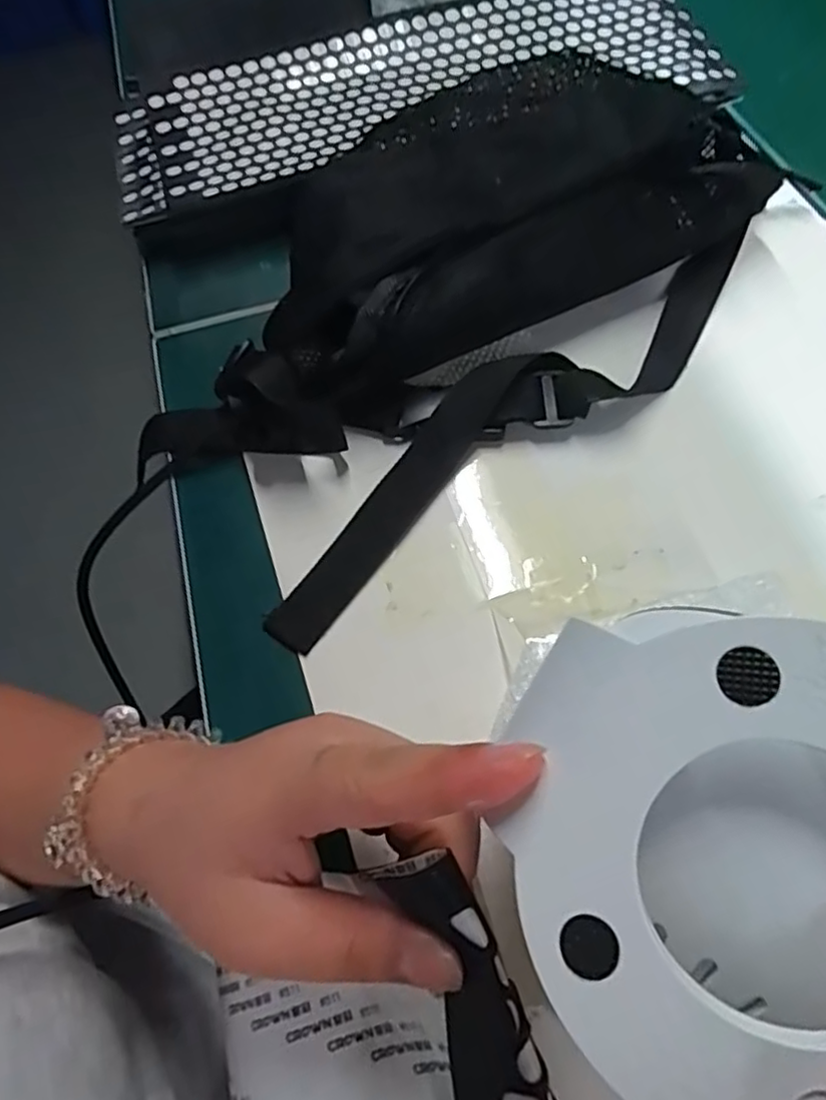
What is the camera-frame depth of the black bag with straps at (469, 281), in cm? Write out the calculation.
Edges: (140, 468), (666, 85)
Physical size across the view ≈ 32.4 cm
Size in pixels = √((666 - 140)² + (468 - 85)²) = 651 px
Focal length ≈ 660 px
Depth = focal length · physical size / size in pixels = 660 · 32.4 / 651 = 32.8 cm
